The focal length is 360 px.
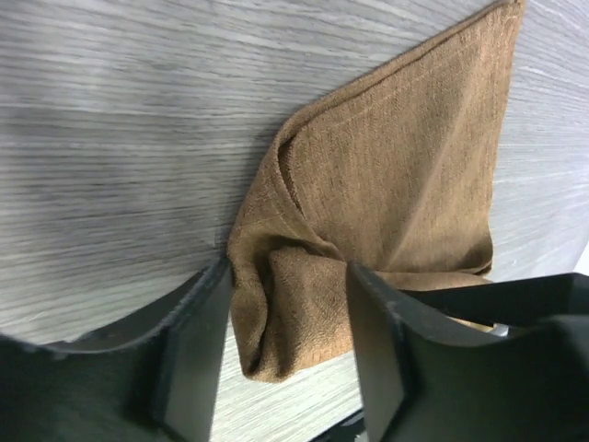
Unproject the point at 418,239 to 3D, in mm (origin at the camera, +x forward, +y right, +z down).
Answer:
(242, 82, 11)

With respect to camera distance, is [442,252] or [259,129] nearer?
[259,129]

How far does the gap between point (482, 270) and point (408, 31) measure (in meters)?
0.214

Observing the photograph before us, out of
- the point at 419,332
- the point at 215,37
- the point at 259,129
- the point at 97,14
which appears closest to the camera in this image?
the point at 419,332

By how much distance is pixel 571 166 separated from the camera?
0.395 meters

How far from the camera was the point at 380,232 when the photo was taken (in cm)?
21.1

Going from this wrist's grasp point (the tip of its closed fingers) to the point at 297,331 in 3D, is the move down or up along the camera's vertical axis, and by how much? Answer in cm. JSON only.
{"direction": "down", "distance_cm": 2.6}

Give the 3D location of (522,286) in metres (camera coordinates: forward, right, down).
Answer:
(0.141, 0.090, 0.025)

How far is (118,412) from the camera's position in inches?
2.35

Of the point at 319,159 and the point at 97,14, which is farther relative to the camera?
the point at 319,159

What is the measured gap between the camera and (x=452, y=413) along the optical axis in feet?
0.198

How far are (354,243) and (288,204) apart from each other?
6.6cm

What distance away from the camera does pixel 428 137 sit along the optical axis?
0.665 ft

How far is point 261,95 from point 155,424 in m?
0.108

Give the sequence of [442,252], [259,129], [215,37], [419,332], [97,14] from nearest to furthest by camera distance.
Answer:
[419,332]
[97,14]
[215,37]
[259,129]
[442,252]

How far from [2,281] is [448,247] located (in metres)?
0.261

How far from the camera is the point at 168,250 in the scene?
0.135 m

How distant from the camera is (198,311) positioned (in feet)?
0.330

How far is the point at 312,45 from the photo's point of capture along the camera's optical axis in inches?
5.39

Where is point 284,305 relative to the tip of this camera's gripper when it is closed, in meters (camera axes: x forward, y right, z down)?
(0.001, -0.001, 0.016)

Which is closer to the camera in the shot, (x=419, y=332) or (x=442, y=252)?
(x=419, y=332)

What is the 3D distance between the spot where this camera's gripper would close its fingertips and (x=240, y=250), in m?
0.021

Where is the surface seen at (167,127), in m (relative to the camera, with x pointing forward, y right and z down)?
(0.117, -0.041, -0.031)

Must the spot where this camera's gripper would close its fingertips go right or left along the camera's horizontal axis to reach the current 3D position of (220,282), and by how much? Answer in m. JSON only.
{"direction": "left", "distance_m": 0.023}

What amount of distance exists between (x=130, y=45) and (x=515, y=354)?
115mm

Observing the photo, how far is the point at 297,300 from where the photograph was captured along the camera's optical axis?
5.89 inches

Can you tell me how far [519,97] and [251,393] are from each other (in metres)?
0.267
